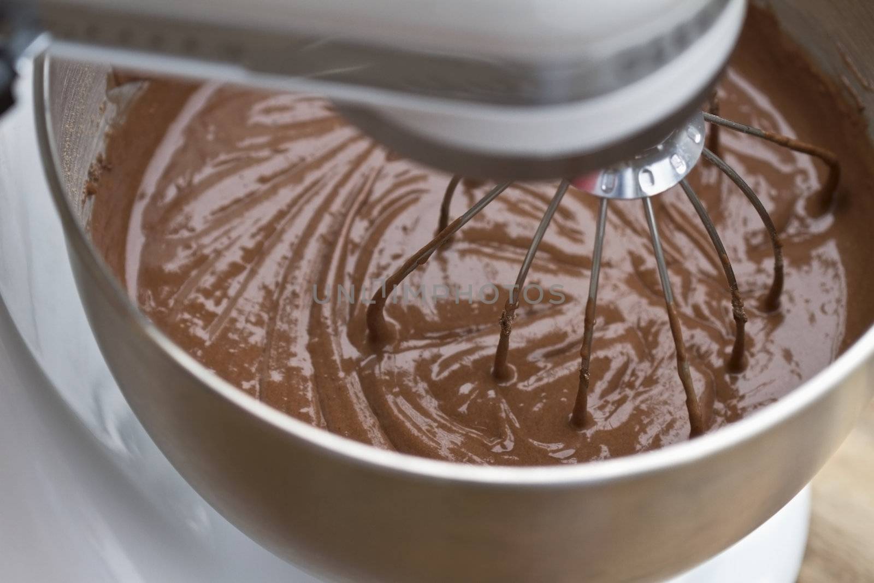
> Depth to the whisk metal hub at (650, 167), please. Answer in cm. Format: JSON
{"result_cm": 46.2}
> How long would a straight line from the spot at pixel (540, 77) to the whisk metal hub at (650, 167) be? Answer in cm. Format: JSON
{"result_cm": 14.9}
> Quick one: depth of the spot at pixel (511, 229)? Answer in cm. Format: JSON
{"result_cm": 59.4}
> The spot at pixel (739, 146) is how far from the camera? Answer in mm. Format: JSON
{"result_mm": 627}
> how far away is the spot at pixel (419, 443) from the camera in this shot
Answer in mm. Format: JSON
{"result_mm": 531}
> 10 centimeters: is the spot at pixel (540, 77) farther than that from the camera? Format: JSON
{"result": true}
